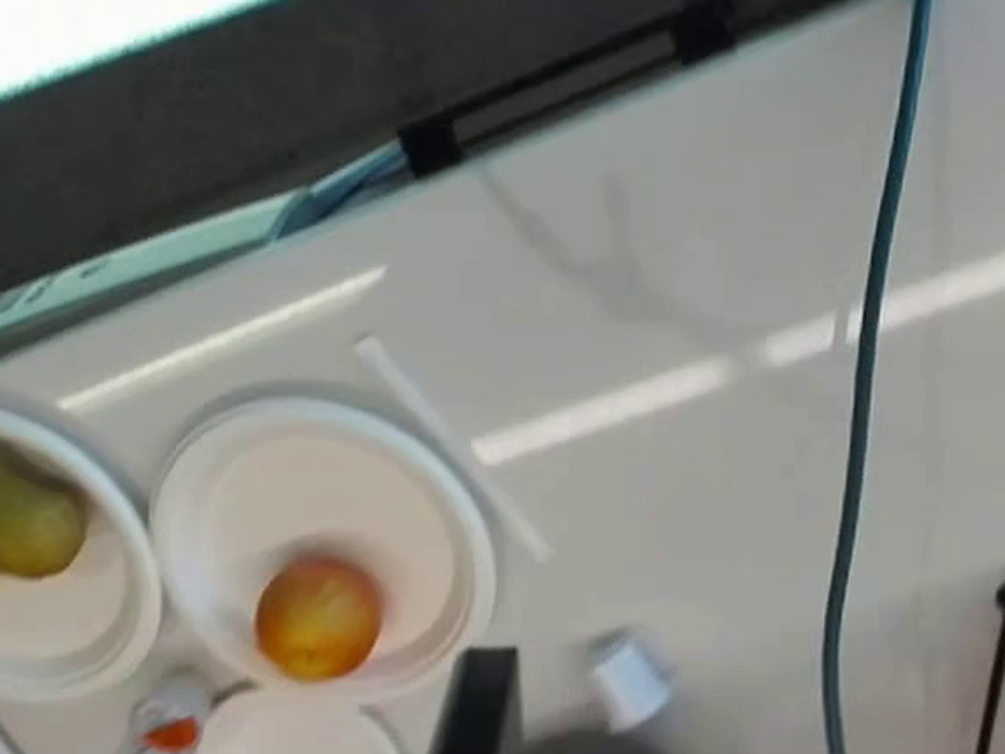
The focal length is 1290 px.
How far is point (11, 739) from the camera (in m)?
0.928
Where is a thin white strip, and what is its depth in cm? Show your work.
Pixel: (371, 347)
Endpoints: (360, 338), (545, 559)
Span in pixels = √((545 - 360)² + (559 - 338)²) = 288 px
Actual span ≈ 17.8 cm
Distance = focal length × actual span / span in pixels = 1290 × 17.8 / 288 = 79.7 cm
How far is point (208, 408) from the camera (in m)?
0.795
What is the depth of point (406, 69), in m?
1.474
